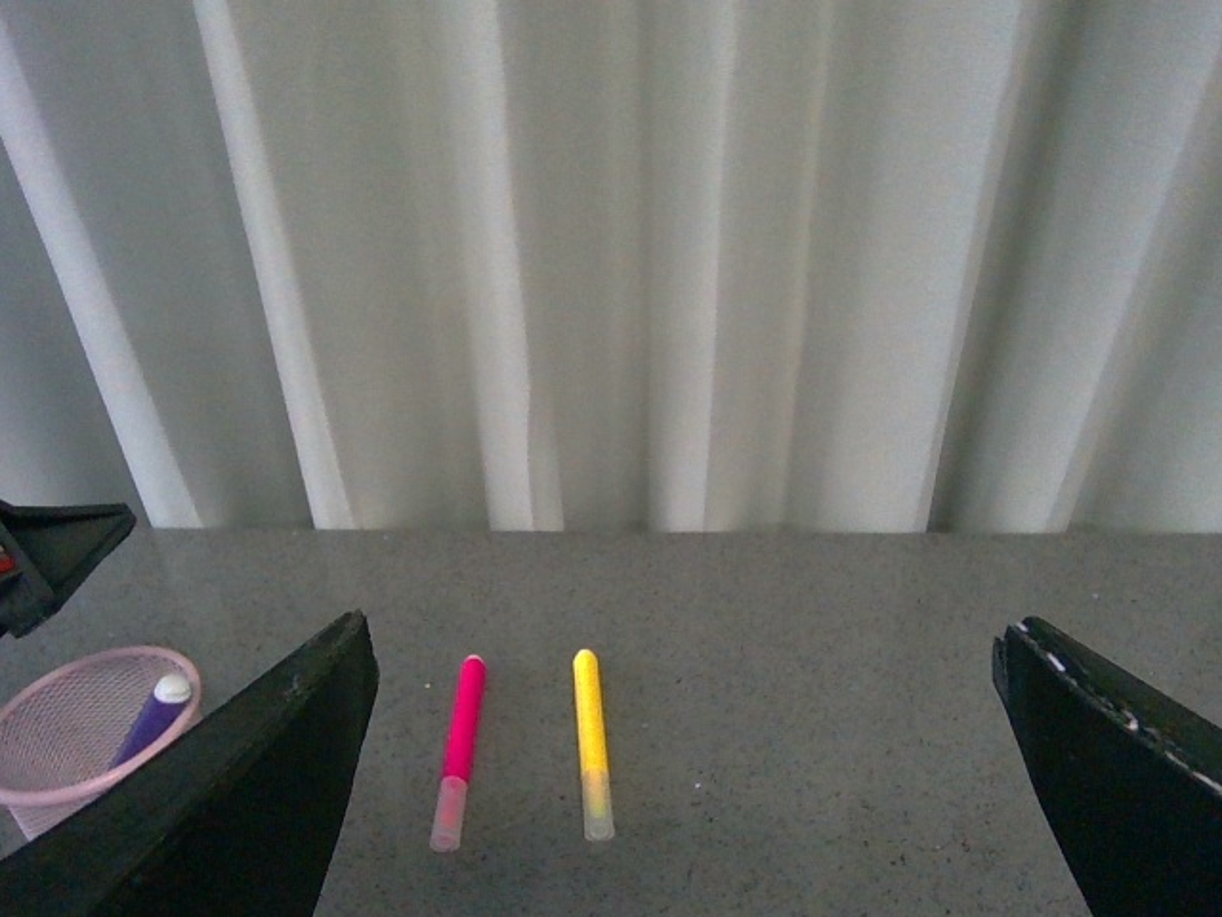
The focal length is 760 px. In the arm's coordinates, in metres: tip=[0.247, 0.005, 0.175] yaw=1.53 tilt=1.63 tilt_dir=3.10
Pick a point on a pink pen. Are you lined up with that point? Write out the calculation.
Pink pen: pixel (461, 749)
Where the gripper would land, going straight down: below the picture
Offset right in the picture ≈ -0.104 m
Offset up in the picture ≈ 0.240 m
Picture right, in the arm's axes = (cos(yaw), sin(yaw)) = (cos(1.53), sin(1.53)) = (0.041, 0.999)
Picture up, in the arm's axes = (-sin(yaw), cos(yaw)) = (-0.999, 0.041)
Move = offset right · picture right + offset up · picture up = -0.104 · (0.041, 0.999) + 0.240 · (-0.999, 0.041) = (-0.244, -0.094) m
New position = tip + move = (0.247, 0.005) + (-0.244, -0.094) = (0.003, -0.089) m
Length of the move = √((-0.244)² + (-0.094)²) = 0.261 m
Lined up (within 0.02 m)? 0.261 ≥ 0.02, so no
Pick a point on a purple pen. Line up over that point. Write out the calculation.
Purple pen: pixel (172, 692)
Where the gripper would land, going straight down: below the picture
Offset right in the picture ≈ -0.222 m
Offset up in the picture ≈ 0.192 m
Picture right, in the arm's axes = (cos(yaw), sin(yaw)) = (cos(1.53), sin(1.53)) = (0.041, 0.999)
Picture up, in the arm's axes = (-sin(yaw), cos(yaw)) = (-0.999, 0.041)
Move = offset right · picture right + offset up · picture up = -0.222 · (0.041, 0.999) + 0.192 · (-0.999, 0.041) = (-0.201, -0.214) m
New position = tip + move = (0.247, 0.005) + (-0.201, -0.214) = (0.046, -0.209) m
Length of the move = √((-0.201)² + (-0.214)²) = 0.294 m
Lined up to begin with (within 0.02 m)? 0.294 ≥ 0.02, so no
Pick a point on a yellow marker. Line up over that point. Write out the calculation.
Yellow marker: pixel (592, 736)
Where the gripper would land, going straight down: below the picture
Offset right in the picture ≈ -0.028 m
Offset up in the picture ≈ 0.249 m
Picture right, in the arm's axes = (cos(yaw), sin(yaw)) = (cos(1.53), sin(1.53)) = (0.041, 0.999)
Picture up, in the arm's axes = (-sin(yaw), cos(yaw)) = (-0.999, 0.041)
Move = offset right · picture right + offset up · picture up = -0.028 · (0.041, 0.999) + 0.249 · (-0.999, 0.041) = (-0.250, -0.018) m
New position = tip + move = (0.247, 0.005) + (-0.250, -0.018) = (-0.003, -0.013) m
Length of the move = √((-0.250)² + (-0.018)²) = 0.251 m
Lined up to begin with (within 0.02 m)? 0.251 ≥ 0.02, so no
